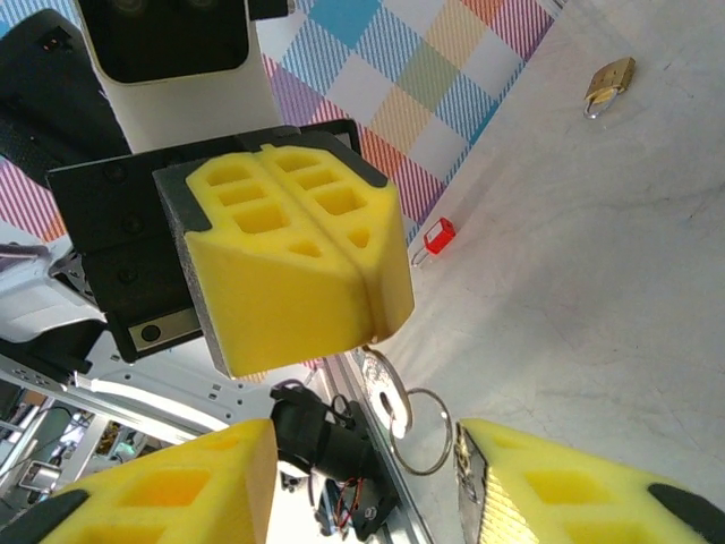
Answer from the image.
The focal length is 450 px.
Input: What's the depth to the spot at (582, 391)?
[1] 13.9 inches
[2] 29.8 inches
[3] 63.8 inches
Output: 1
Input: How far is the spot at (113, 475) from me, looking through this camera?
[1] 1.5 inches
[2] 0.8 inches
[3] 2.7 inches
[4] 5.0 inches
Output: 3
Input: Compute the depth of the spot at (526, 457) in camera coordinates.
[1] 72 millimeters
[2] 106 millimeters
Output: 1
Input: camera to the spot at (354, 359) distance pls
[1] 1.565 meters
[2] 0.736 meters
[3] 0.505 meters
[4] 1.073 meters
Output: 2
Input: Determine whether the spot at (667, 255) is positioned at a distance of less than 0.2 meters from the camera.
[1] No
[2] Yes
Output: 1
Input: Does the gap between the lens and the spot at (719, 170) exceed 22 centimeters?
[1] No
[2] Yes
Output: 2
